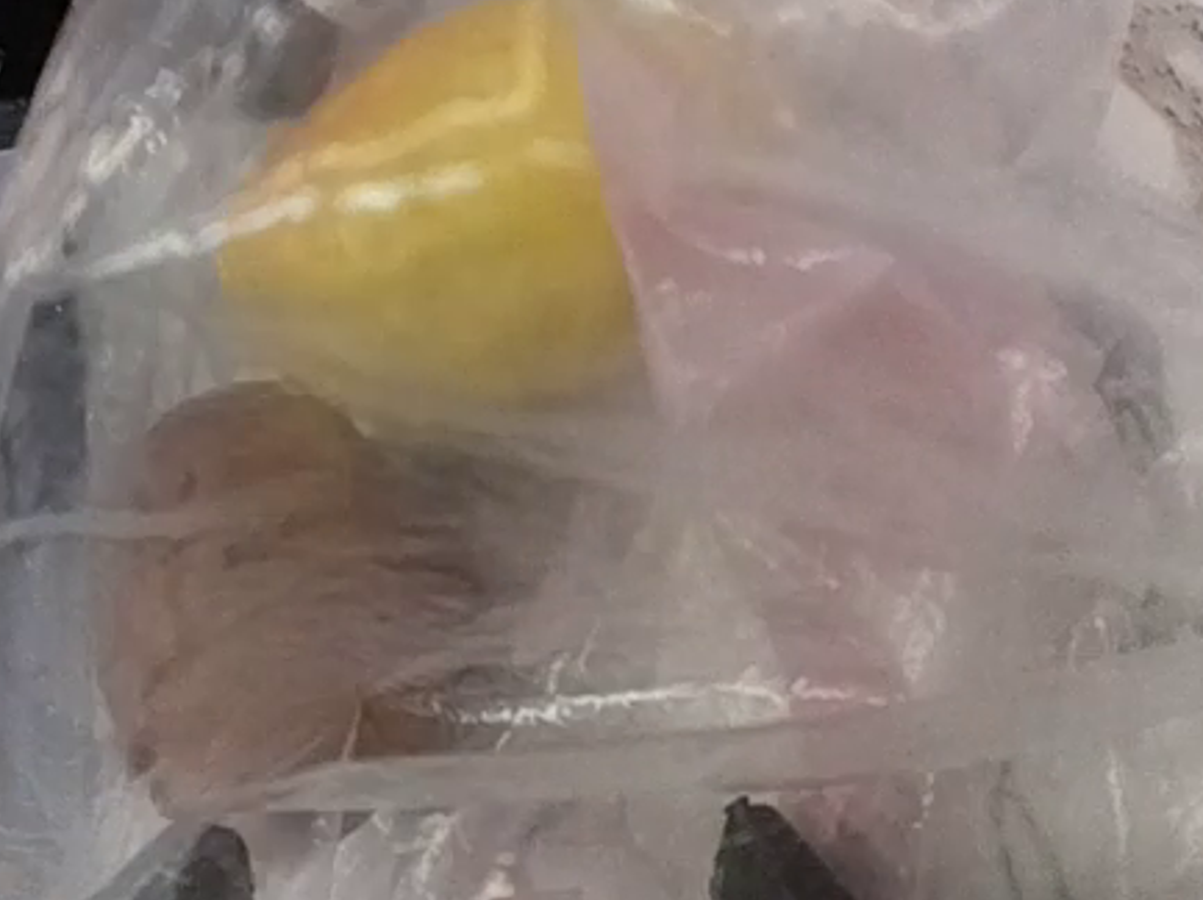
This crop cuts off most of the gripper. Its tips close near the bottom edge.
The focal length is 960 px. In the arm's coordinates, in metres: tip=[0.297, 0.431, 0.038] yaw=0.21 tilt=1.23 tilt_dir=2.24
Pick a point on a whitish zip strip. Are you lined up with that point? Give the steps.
Whitish zip strip: at (712, 715)
Spot straight below the gripper: (646, 871)
Offset right in the picture: about 0.013 m
Offset up in the picture: about 0.018 m
Picture right, in the arm's axes = (cos(yaw), sin(yaw)) = (cos(0.21), sin(0.21)) = (0.978, 0.208)
Picture up, in the arm's axes = (-sin(yaw), cos(yaw)) = (-0.208, 0.978)
Move = offset right * picture right + offset up * picture up = 0.013 * (0.978, 0.208) + 0.018 * (-0.208, 0.978) = (0.009, 0.020) m
Goal = tip + move = (0.297, 0.431) + (0.009, 0.020) = (0.306, 0.451) m
Length of the move = sqrt(0.009^2 + 0.020^2) = 0.022 m
Lined up (within 0.02 m)? 0.022 >= 0.02, so no
